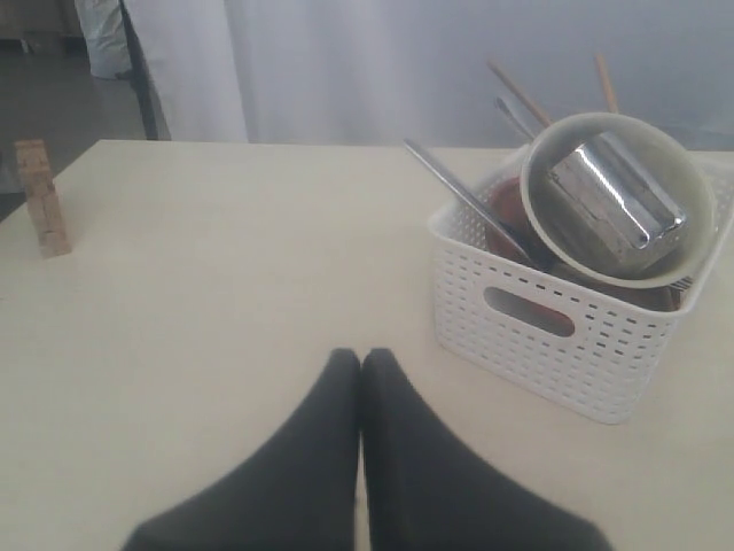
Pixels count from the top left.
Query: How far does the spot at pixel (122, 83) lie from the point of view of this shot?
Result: approx. 258.3 centimeters
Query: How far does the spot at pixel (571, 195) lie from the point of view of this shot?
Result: approx. 31.2 centimeters
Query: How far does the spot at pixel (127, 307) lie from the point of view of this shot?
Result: approx. 44.1 centimeters
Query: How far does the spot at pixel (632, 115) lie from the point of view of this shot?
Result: approx. 95.4 centimeters
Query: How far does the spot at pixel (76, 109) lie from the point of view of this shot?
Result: approx. 229.6 centimeters
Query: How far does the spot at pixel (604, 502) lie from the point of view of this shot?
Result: approx. 30.1 centimeters
